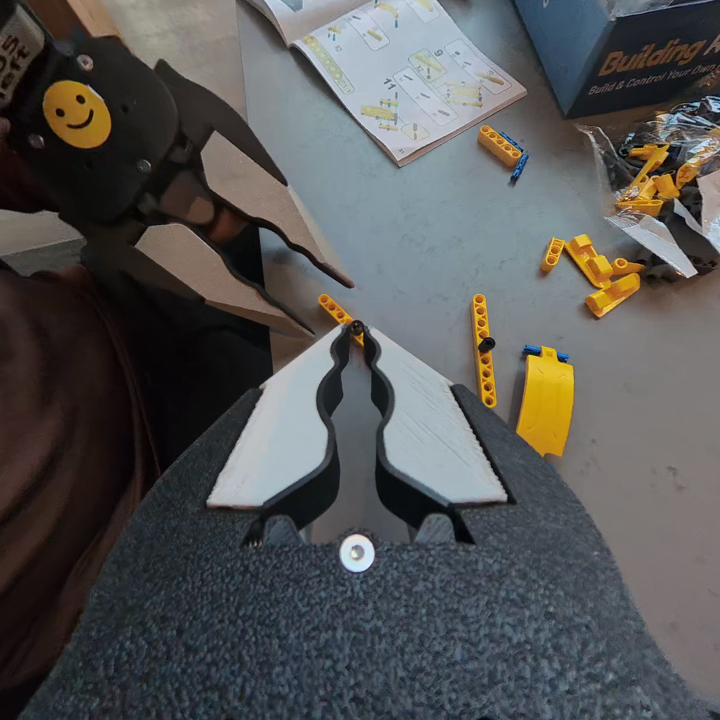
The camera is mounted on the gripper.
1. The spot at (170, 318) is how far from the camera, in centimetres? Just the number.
31.0
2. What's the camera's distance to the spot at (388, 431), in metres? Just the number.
0.081
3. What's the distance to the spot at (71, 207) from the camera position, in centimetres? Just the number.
14.2
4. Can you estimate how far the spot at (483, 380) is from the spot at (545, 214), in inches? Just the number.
5.3
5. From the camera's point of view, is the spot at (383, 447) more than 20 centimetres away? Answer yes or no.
No.
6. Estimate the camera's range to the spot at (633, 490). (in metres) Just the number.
0.161
